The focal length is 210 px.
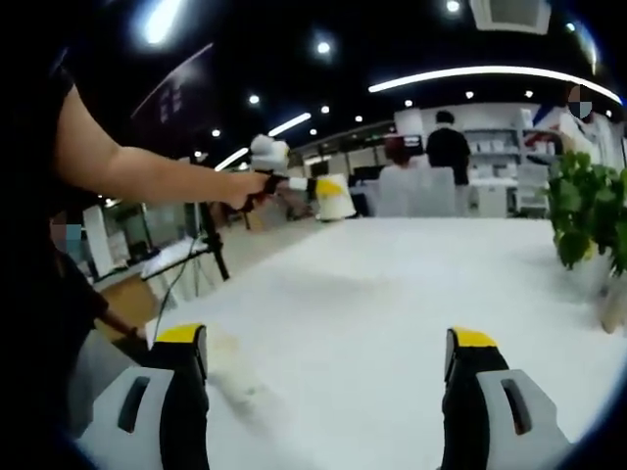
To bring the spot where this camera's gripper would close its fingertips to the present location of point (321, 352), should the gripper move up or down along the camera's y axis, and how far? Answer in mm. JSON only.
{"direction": "down", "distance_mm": 139}

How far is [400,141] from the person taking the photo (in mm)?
2606

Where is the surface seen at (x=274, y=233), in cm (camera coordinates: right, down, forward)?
(-118.8, -11.7, 499.4)

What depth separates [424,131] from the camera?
4.20m

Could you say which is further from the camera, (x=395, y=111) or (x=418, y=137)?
(x=395, y=111)

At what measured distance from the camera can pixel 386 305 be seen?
1.342 feet

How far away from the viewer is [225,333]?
396 mm

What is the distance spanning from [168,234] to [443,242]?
262.94 inches

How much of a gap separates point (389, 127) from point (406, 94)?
3.955 feet

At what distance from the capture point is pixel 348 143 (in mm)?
5472

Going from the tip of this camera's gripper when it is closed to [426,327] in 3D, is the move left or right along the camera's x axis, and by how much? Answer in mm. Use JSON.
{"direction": "right", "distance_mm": 171}

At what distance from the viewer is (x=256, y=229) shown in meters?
5.56

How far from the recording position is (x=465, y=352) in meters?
0.07

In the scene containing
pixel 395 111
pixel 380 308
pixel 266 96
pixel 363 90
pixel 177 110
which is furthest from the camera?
pixel 395 111

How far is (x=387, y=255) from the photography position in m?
0.66

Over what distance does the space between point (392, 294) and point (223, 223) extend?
6.31m

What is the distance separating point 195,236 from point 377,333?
2.193 feet

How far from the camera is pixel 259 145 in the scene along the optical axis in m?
0.35

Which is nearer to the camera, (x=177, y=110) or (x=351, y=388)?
(x=351, y=388)

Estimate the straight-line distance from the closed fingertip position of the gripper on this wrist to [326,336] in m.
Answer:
0.26

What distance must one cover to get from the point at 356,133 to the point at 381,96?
1.55 meters

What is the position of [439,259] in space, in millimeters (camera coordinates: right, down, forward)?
(338, 63, 537)

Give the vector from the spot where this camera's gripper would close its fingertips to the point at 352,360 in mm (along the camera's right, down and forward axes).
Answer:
(34, 138, 157)

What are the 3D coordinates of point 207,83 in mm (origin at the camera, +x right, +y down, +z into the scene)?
(-368, -490, 441)

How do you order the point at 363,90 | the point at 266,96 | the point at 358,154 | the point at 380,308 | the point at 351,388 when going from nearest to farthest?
the point at 351,388
the point at 380,308
the point at 266,96
the point at 363,90
the point at 358,154

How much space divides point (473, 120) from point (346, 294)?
17.100 feet

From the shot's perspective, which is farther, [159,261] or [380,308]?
[159,261]
